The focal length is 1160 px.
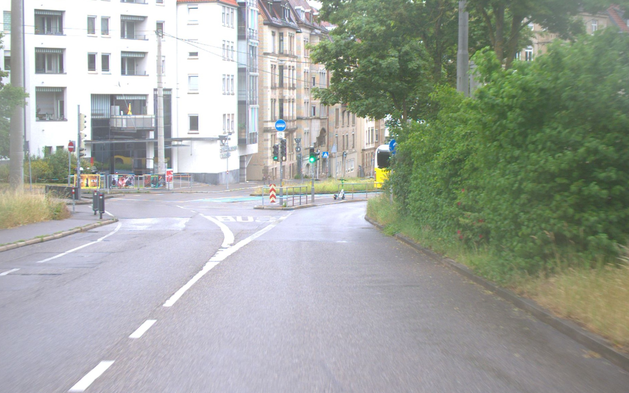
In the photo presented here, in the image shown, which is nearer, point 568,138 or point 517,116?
point 568,138

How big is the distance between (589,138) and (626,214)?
3.44ft

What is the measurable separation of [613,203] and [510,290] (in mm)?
1951

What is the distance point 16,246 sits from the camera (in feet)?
86.3

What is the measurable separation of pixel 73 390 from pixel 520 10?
46.3ft

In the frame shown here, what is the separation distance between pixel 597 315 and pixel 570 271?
3130mm

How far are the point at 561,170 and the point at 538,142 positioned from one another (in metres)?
0.78

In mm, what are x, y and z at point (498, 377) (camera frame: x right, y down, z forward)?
(1498, 1466, 9467)

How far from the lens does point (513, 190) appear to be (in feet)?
50.0

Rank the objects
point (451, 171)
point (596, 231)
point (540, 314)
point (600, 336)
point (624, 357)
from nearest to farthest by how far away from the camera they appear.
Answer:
point (624, 357) < point (600, 336) < point (540, 314) < point (596, 231) < point (451, 171)

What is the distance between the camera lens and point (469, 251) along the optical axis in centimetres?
2127

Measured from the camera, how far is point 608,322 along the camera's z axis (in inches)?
431

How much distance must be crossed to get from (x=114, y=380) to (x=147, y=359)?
3.58ft

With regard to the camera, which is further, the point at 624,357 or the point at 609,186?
the point at 609,186

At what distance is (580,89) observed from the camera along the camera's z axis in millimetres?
14414

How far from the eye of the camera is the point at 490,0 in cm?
2155

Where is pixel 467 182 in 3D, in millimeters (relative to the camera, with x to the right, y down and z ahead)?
(2977, -267, 22544)

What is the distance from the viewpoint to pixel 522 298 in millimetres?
14316

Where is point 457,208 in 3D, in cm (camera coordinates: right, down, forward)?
(283, 25, 2298)

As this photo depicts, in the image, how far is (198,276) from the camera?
19.1 m

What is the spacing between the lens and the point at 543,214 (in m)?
14.8

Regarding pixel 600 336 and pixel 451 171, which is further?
pixel 451 171

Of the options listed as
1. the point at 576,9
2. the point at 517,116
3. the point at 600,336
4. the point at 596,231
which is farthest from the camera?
the point at 576,9
